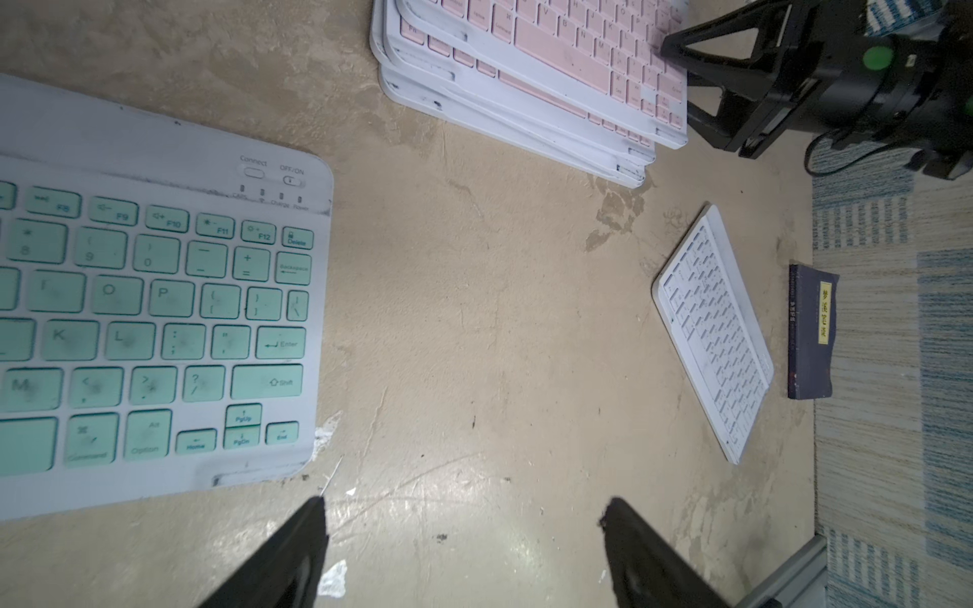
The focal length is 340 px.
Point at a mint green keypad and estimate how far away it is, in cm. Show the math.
Location: (157, 308)
Endpoints: (166, 117), (166, 494)
Apparent size = 494 - 117 = 377 px
Physical size ≈ 14.8 cm
Distance = focal length * physical size / apparent size = 340 * 14.8 / 377 = 13.3 cm
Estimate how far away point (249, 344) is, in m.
0.156
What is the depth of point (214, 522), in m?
0.153
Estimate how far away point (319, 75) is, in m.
0.169
